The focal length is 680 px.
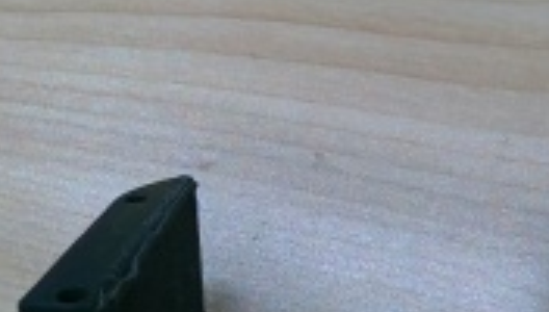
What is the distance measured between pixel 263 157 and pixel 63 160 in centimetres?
3.5

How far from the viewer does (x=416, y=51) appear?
13.1 centimetres

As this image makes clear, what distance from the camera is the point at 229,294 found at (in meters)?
0.11

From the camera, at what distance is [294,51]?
0.438 ft

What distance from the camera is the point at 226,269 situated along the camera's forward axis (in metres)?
0.11

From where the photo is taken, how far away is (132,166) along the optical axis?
12.3cm

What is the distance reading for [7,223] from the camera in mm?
119

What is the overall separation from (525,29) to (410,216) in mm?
49

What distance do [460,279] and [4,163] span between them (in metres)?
0.08

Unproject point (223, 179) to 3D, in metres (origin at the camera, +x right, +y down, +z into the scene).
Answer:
(-0.008, 0.004, 0.119)

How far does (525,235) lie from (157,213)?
61mm

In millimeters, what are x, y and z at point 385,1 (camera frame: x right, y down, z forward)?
(23, -31, 139)

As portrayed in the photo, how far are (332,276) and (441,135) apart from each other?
0.03 meters

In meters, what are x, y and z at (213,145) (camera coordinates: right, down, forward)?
(-0.010, -0.002, 0.124)

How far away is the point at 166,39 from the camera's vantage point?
138 mm

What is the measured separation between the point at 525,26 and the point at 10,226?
0.335ft

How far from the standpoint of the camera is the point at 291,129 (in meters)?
0.12

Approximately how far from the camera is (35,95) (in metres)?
0.13
